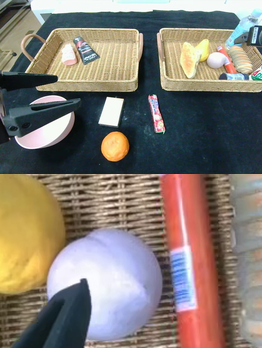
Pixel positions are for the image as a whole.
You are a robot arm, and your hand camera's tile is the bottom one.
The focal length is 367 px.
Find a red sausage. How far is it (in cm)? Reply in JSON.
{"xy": [191, 259], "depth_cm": 23.2}
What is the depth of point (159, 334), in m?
0.256
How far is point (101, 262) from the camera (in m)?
0.202
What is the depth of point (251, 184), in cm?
22.7
